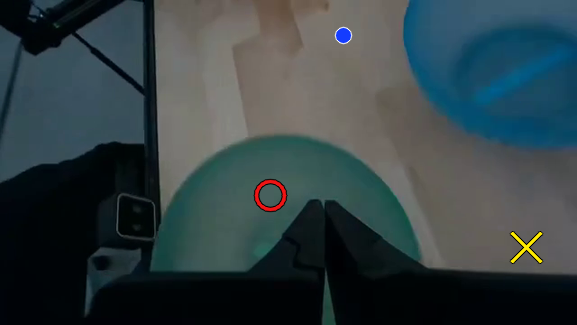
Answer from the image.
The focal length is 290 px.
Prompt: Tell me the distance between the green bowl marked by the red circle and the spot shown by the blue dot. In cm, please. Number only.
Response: 18.6

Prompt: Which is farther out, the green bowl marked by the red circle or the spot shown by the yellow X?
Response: green bowl marked by the red circle

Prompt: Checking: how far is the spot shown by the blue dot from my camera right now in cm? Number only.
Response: 31.0

